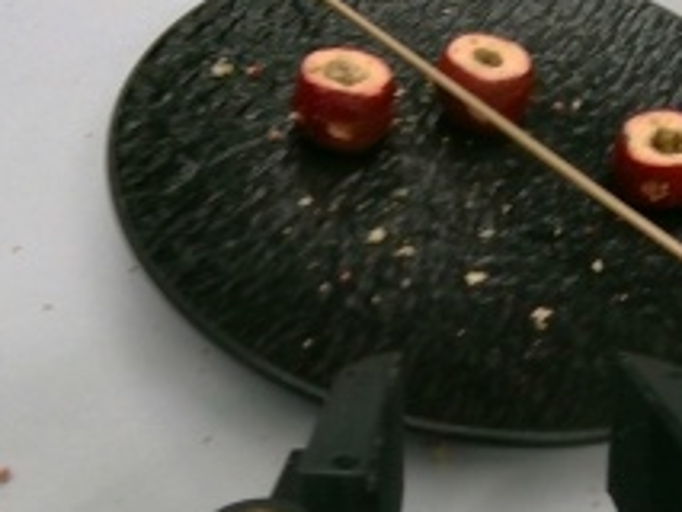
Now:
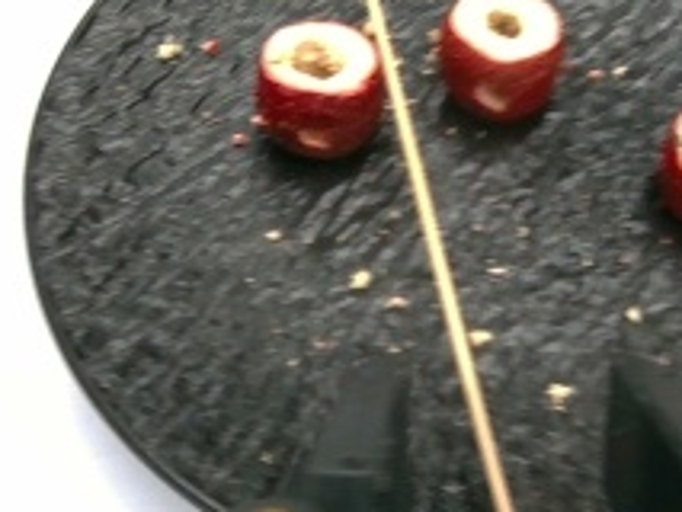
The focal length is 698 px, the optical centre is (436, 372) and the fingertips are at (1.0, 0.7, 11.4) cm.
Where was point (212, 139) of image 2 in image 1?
[254, 134]
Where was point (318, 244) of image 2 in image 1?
[341, 211]
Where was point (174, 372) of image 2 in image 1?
[229, 283]
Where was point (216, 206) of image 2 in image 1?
[259, 178]
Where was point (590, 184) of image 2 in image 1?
[557, 178]
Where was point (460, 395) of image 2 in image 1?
[460, 315]
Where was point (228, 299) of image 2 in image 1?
[271, 240]
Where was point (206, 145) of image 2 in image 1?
[249, 138]
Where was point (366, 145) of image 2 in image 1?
[378, 145]
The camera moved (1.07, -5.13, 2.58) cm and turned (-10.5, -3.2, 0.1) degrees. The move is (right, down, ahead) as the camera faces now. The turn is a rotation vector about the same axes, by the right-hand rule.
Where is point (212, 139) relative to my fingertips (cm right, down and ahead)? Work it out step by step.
In image 1: (254, 134)
Lens distortion: small
Without the rotation = (254, 134) rotated by (10.5, 3.2, -0.1) degrees = (281, -15)
Disparity in y = -15 − 139 = -154 px
Pixels from centre = -15 − 372 = -387 px
Depth = (focal length × move down − pixels from centre × move ahead) ÷ disparity = (698 × (-5.13) − (-387) × 2.58) ÷ (-154) = (-3580.74 − (-998.46)) ÷ (-154) = -2582.28 ÷ (-154) = 16.8 cm
Right of the camera = (x − centre x) × depth ÷ focal length = (212 − 436) × 16.8 ÷ 698 = -5.4 cm
Down from the camera = (y − centre y) × depth ÷ focal length = (139 − 372) × 16.8 ÷ 698 = -5.6 cm
Offset = (right, down, depth) − fingertips = (-5.4, -5.6, 16.8) − (1.0, 0.7, 11.4) = (-6.4, -6.3, 5.4) cm
Between the fingers? no
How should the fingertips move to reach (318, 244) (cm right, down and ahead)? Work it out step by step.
In image 1: (341, 211)
Lens distortion: small
Without the rotation = (341, 211) rotated by (10.5, 3.2, -0.1) degrees = (375, 70)
Disparity in y = 70 − 244 = -174 px
Pixels from centre = 70 − 372 = -302 px
Depth = (focal length × move down − pixels from centre × move ahead) ÷ disparity = (698 × (-5.13) − (-302) × 2.58) ÷ (-174) = (-3580.74 − (-779.16)) ÷ (-174) = -2801.58 ÷ (-174) = 16.1 cm
Right of the camera = (x − centre x) × depth ÷ focal length = (318 − 436) × 16.1 ÷ 698 = -2.7 cm
Down from the camera = (y − centre y) × depth ÷ focal length = (244 − 372) × 16.1 ÷ 698 = -3.0 cm
Offset = (right, down, depth) − fingertips = (-2.7, -3.0, 16.1) − (1.0, 0.7, 11.4) = (-3.7, -3.7, 4.7) cm
Between the fingers? no
